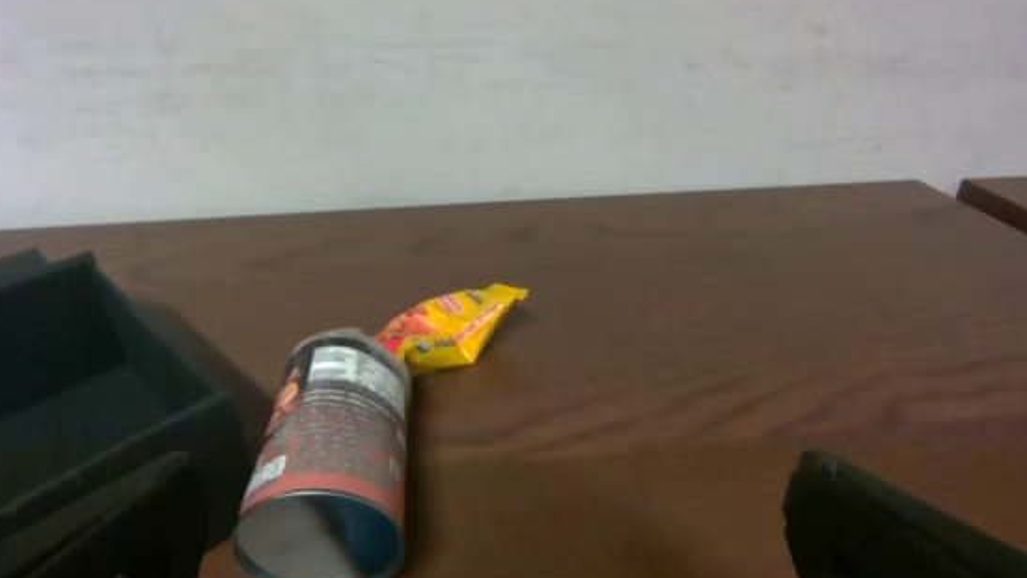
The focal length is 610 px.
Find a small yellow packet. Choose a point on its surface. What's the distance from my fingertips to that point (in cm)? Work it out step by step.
Where the fingertips would meet: at (486, 499), depth: about 9.5 cm
Small yellow packet: at (438, 334), depth: about 37.5 cm
Ahead = object depth - fingertip depth = 37.5 - 9.5 = 28.0 cm
Right of the fingertips: about -3.0 cm
Down from the fingertips: about 0.1 cm
Total distance = sqrt(ahead^2 + right^2 + down^2) = sqrt(28.0^2 + (-3.0)^2 + 0.1^2) = 28.2 cm
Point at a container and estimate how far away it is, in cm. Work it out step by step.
Location: (317, 539)
Opposite edges: (258, 462), (404, 467)
Size in pixels = sqrt((404 - 258)^2 + (467 - 462)^2) = 146 px
Actual size: about 5.8 cm
Depth = focal length * actual size / size in pixels = 610 * 5.8 / 146 = 24.2 cm
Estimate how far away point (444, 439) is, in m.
0.335
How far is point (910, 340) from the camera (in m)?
0.405
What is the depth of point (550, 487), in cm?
30.5
